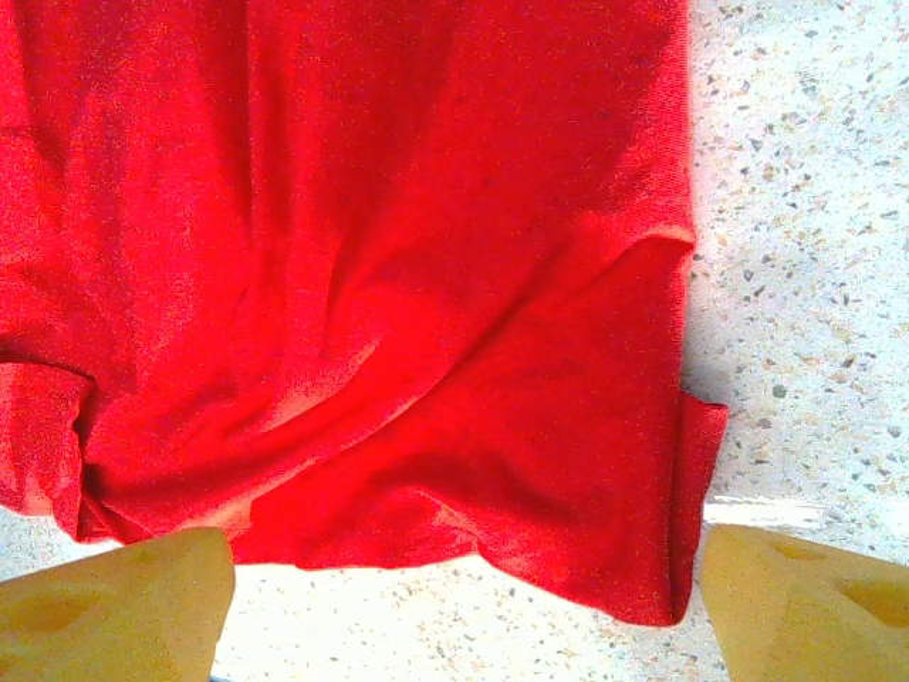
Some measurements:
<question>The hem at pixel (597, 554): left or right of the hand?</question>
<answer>Hmm, right.</answer>
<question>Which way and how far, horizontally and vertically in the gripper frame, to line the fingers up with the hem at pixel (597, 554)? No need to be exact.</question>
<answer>Move the gripper 0.04 metres right and 0.07 metres down.</answer>
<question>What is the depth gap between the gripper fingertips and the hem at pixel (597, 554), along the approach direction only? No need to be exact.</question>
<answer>Still 0.07 metres.</answer>
